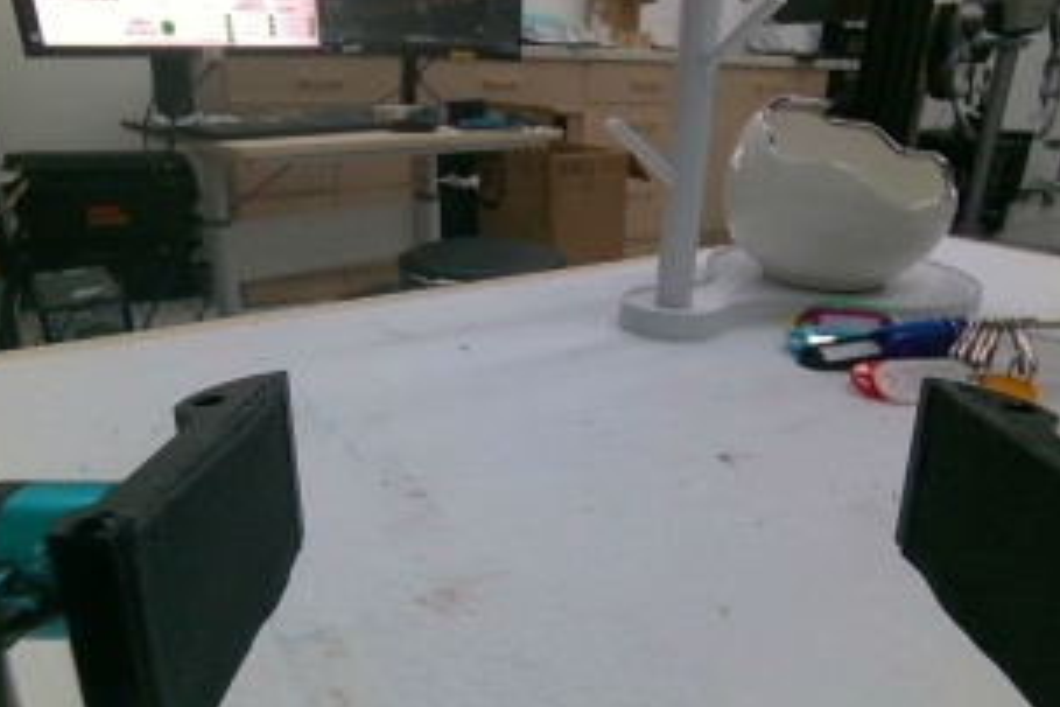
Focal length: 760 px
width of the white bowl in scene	5 in
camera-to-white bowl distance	16 in
